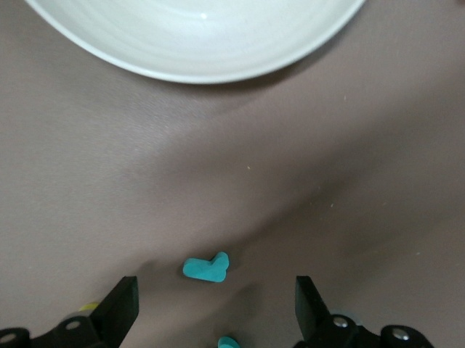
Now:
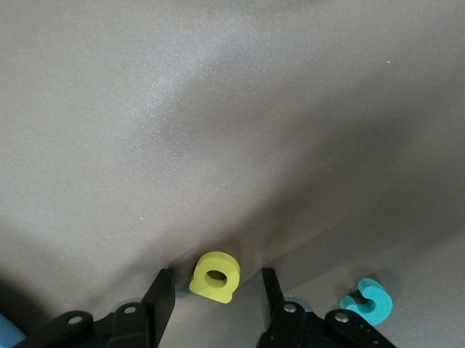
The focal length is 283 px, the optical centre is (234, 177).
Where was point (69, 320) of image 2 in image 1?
on the gripper
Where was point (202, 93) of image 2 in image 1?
[102, 171]
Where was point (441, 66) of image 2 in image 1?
[286, 177]
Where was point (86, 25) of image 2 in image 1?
[10, 103]
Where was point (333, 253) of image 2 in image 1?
[198, 313]
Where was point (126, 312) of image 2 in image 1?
on the gripper
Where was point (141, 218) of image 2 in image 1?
[31, 268]
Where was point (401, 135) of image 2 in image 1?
[256, 224]
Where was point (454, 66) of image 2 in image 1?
[294, 178]
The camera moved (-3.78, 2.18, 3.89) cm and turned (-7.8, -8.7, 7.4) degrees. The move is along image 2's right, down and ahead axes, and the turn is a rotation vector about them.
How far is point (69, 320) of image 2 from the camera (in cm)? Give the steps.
Same point in image 1: it moves with the camera, so can't triangulate
Estimated depth ≈ 10.4 cm
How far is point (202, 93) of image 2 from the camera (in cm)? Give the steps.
Same point in image 1: (102, 171)
Lens distortion: small
With the camera's turn undone = (102, 171) rotated by (7.8, 8.7, -7.4) degrees = (148, 147)
Disparity in x = 148 - 202 = -54 px
Pixels from centre = 148 - 234 = -86 px
Depth = (focal length × move right - pixels from centre × move ahead) / disparity = (283 × (-3.78) - (-86) × 3.89) / (-54) = (-1069.74 - (-334.54)) / (-54) = -735.2 / (-54) = 13.6 cm
